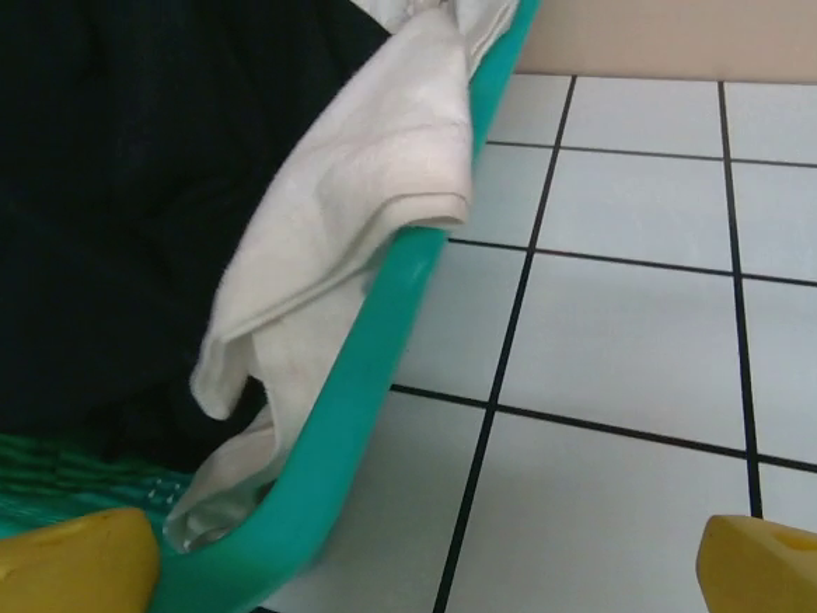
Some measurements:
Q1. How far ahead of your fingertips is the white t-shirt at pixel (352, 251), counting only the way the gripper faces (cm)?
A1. 7.0 cm.

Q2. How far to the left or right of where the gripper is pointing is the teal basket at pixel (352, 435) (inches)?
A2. 0.6 in left.

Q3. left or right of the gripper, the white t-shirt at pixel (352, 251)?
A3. Left.

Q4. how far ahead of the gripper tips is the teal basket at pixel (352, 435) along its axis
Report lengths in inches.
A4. 0.8 in.

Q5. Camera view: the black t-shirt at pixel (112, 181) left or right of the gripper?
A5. Left.

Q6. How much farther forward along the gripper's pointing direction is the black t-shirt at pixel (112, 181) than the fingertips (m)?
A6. 0.125 m.

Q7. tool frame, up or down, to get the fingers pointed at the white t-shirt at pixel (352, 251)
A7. Up.

